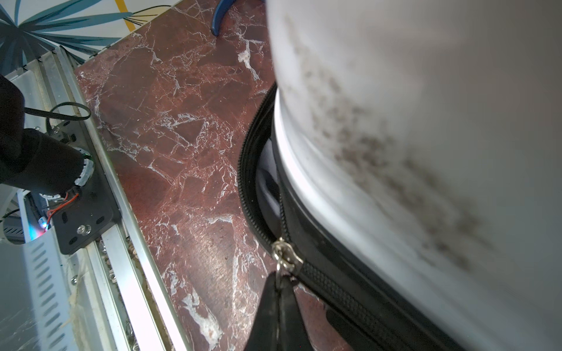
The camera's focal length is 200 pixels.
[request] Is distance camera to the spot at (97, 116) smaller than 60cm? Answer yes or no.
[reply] yes
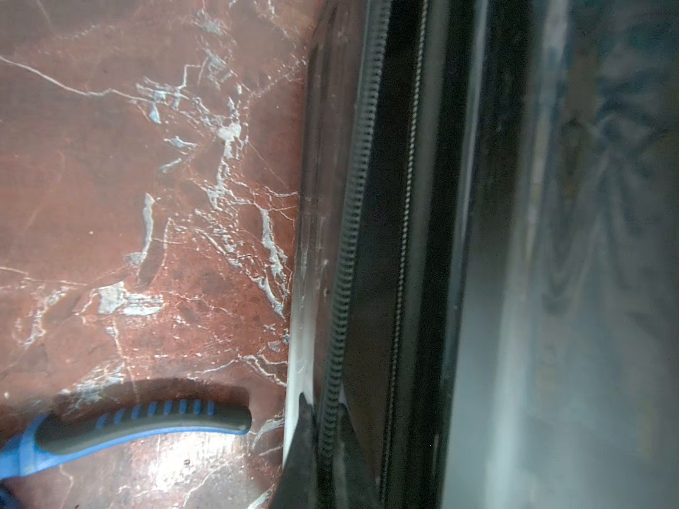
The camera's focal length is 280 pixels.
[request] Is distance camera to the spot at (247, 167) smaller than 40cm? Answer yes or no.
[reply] yes
